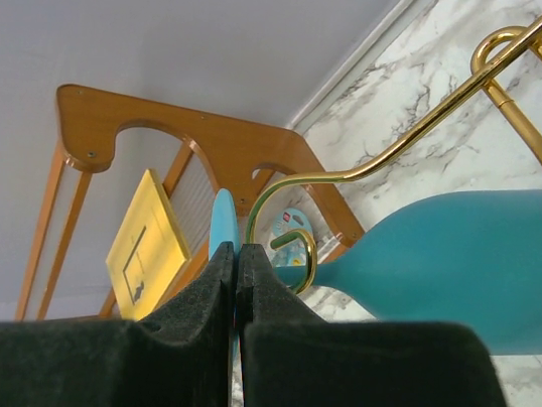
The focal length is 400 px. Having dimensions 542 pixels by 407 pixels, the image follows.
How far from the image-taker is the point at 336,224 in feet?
1.440

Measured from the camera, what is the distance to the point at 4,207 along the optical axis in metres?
0.540

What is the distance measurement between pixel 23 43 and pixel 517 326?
0.426 metres

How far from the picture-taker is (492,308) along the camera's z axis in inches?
6.28

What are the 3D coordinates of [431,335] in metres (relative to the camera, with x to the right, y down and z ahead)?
(0.014, 0.011, 0.034)

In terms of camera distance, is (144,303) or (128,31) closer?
(128,31)

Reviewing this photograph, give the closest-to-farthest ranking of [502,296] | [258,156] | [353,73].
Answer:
[502,296] < [258,156] < [353,73]

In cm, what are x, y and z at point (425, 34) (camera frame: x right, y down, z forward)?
(15.8, -17.3, 40.8)

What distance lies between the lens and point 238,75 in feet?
1.530

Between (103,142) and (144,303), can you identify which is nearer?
(103,142)

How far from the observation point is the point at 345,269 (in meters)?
0.176

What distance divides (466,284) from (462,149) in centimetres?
25.0

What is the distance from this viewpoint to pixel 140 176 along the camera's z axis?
22.09 inches

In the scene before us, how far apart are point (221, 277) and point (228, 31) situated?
0.365 metres

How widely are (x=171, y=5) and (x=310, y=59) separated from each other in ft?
0.594

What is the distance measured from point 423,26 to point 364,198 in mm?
191

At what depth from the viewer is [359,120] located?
1.542 feet

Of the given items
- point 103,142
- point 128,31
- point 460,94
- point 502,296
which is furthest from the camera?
point 128,31

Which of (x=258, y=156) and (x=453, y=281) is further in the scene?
(x=258, y=156)

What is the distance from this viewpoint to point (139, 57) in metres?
0.405

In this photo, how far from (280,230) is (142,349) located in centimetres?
51.3

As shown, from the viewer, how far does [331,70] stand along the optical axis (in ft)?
1.645

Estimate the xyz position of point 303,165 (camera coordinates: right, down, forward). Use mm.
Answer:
(40, -46, 486)
